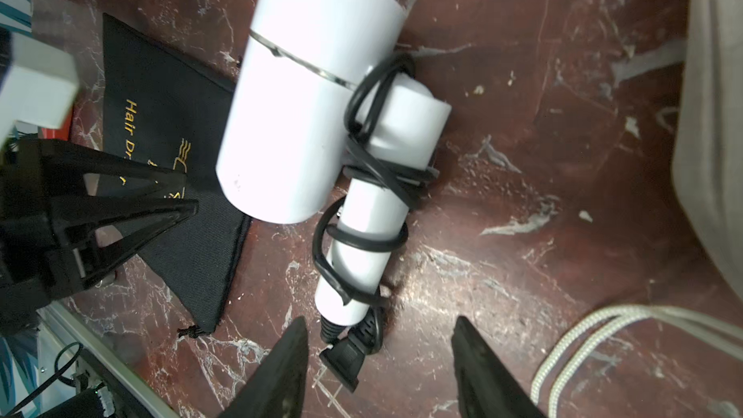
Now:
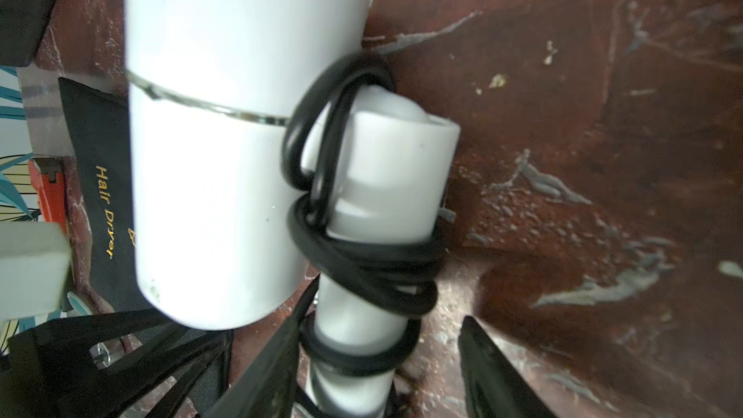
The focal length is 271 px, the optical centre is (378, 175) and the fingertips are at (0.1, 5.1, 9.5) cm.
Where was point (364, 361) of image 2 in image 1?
[374, 242]
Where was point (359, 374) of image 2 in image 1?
[370, 250]
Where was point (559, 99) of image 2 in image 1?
[512, 108]
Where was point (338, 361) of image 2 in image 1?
[356, 240]
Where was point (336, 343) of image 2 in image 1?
[356, 231]
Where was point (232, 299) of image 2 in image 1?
[288, 197]
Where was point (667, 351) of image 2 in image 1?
[548, 262]
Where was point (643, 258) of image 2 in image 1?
[543, 207]
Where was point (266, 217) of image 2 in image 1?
[322, 145]
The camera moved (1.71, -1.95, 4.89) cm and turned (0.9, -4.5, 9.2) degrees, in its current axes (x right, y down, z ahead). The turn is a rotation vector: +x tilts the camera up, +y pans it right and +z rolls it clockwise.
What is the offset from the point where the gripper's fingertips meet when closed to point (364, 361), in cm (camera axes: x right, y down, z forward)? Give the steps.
In image 1: (374, 242)
Lens distortion: small
With the camera's turn undone = (374, 242) rotated by (-0.9, 4.5, -9.2) degrees = (406, 245)
Disparity in y = 245 − 361 = -116 px
Pixels from centre = 245 − 175 = 70 px
Depth = (focal length × move down − pixels from centre × move ahead) / disparity = (271 × (-1.95) − 70 × 4.89) / (-116) = (-528.45 − 342.3) / (-116) = -870.75 / (-116) = 7.5 cm
Right of the camera ≈ -0.4 cm
Down from the camera ≈ 4.8 cm
From the fingertips = (right, down, depth) − fingertips = (-0.4, 4.8, 7.5) − (0.1, 5.1, 9.5) = (-0.5, -0.3, -2.0) cm
Between the fingers? maybe
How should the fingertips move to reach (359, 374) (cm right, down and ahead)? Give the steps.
In image 1: (370, 250)
Lens distortion: small
With the camera's turn undone = (370, 250) rotated by (-0.9, 4.5, -9.2) degrees = (404, 253)
Disparity in y = 253 − 374 = -121 px
Pixels from centre = 253 − 175 = 78 px
Depth = (focal length × move down − pixels from centre × move ahead) / disparity = (271 × (-1.95) − 78 × 4.89) / (-121) = (-528.45 − 381.42) / (-121) = -909.87 / (-121) = 7.5 cm
Right of the camera ≈ -0.5 cm
Down from the camera ≈ 5.1 cm
From the fingertips = (right, down, depth) − fingertips = (-0.5, 5.1, 7.5) − (0.1, 5.1, 9.5) = (-0.6, 0.0, -2.0) cm
Between the fingers? yes
